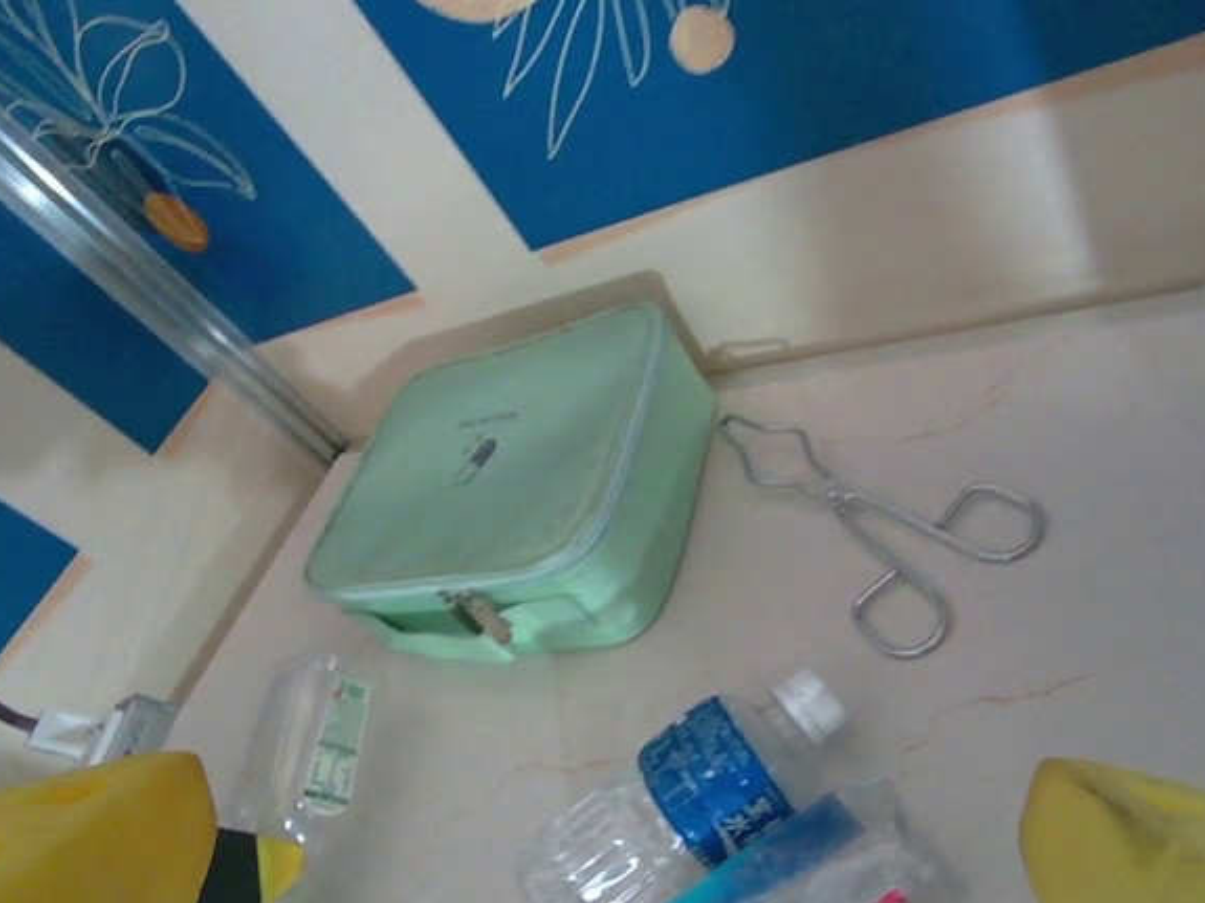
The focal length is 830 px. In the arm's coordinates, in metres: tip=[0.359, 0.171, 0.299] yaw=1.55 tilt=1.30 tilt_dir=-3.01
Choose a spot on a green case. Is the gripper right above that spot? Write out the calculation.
Green case: pixel (516, 485)
Spot straight below the gripper: below the image
Gap right in the image ≈ -0.177 m
Gap up in the image ≈ 0.322 m
Image right, in the arm's axes = (cos(yaw), sin(yaw)) = (cos(1.55), sin(1.55)) = (0.021, 1.000)
Image up, in the arm's axes = (-sin(yaw), cos(yaw)) = (-1.000, 0.021)
Move = gap right * image right + gap up * image up = -0.177 * (0.021, 1.000) + 0.322 * (-1.000, 0.021) = (-0.326, -0.170) m
Goal = tip + move = (0.359, 0.171) + (-0.326, -0.170) = (0.033, 0.001) m
Length of the move = sqrt((-0.326)^2 + (-0.170)^2) = 0.368 m
Lined up (within 0.02 m)? 0.368 >= 0.02, so no
